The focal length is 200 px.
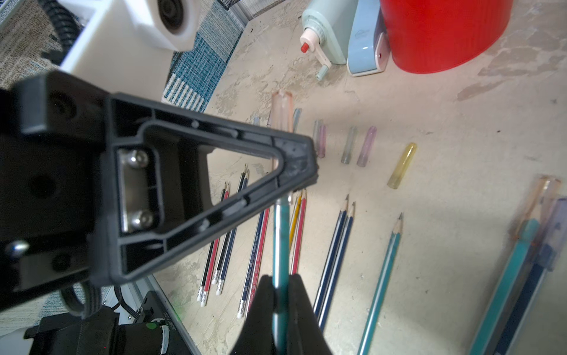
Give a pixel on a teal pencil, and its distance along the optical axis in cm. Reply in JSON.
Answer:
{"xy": [281, 234], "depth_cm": 8.5}

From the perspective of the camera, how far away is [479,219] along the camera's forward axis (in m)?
0.160

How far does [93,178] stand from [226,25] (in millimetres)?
731

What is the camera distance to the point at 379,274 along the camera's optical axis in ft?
0.611

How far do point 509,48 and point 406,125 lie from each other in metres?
0.107

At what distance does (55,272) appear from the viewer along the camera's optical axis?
6.9 centimetres

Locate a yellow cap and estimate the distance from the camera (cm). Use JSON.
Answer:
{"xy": [402, 166], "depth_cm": 20.7}

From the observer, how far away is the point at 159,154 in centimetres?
8.6

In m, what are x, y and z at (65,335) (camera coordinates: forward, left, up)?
(0.225, 0.243, -0.168)

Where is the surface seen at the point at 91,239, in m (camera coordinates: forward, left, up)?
(0.078, 0.073, -0.023)

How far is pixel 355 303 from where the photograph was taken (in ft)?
0.619

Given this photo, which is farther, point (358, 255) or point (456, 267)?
point (358, 255)

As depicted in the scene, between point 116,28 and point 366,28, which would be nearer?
point 116,28

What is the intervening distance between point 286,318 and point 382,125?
0.751 feet

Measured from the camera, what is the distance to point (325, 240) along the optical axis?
0.748 feet

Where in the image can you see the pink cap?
(281,107)

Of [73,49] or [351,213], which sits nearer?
[73,49]

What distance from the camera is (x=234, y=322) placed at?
25.8 cm

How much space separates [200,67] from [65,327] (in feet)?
1.977

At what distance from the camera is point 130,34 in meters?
0.103
